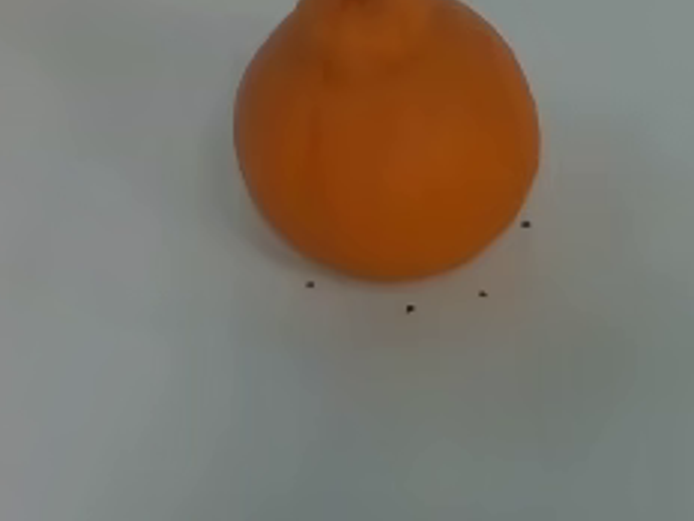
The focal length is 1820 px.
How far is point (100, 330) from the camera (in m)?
0.498
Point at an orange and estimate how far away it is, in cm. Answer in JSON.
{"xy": [384, 136], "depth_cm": 46.2}
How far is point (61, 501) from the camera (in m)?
0.459
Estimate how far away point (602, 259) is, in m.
0.523
